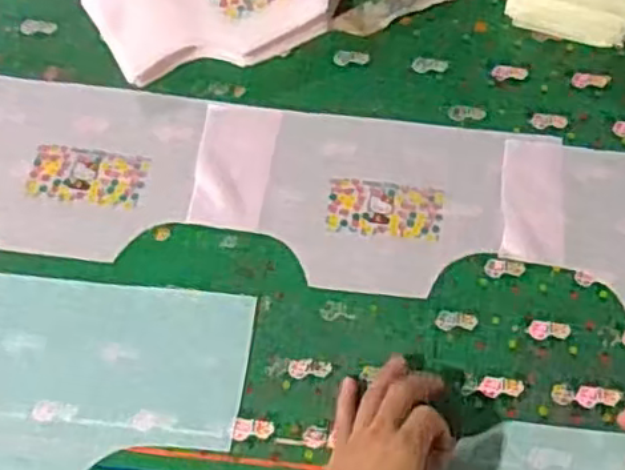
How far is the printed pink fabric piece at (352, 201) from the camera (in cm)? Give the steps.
Endpoints: (190, 189), (564, 228)
Physical span ≈ 33.2 cm
Span in pixels = √((564 − 190)² + (228 − 189)²) = 376 px
Focal length ≈ 790 px
Distance = focal length × physical span / span in pixels = 790 × 33.2 / 376 = 69.8 cm
